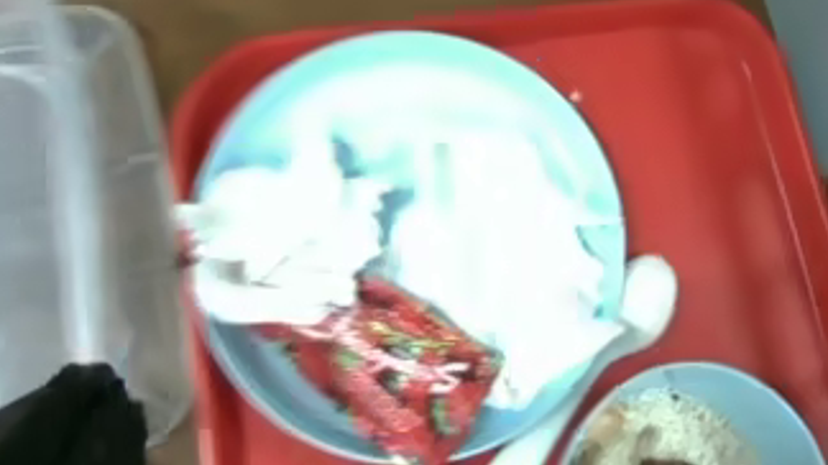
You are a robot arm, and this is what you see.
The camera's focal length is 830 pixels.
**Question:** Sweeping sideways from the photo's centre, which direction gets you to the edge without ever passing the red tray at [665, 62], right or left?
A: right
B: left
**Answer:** B

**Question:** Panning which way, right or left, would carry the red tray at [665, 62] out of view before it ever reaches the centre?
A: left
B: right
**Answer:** A

